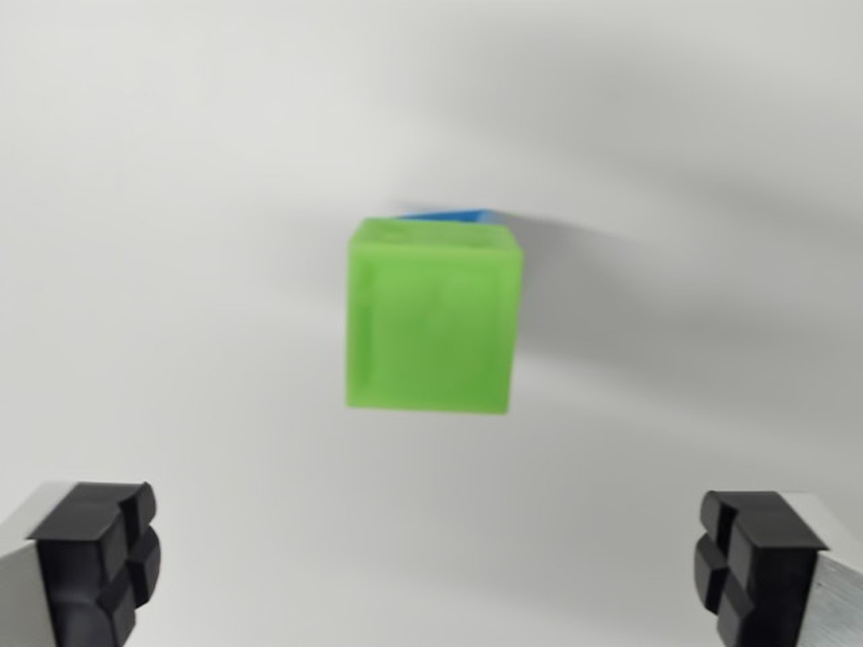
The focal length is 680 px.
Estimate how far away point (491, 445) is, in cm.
34.0
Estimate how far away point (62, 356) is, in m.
0.33
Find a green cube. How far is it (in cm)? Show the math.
Location: (433, 286)
Endpoints: (347, 311), (517, 319)
Size in the image = sqrt((517 - 347)**2 + (319 - 311)**2) = 170 px
True size ~ 5.2 cm
Distance = focal length * true size / size in the image = 680 * 5.2 / 170 = 20.8 cm
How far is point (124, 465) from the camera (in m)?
0.34
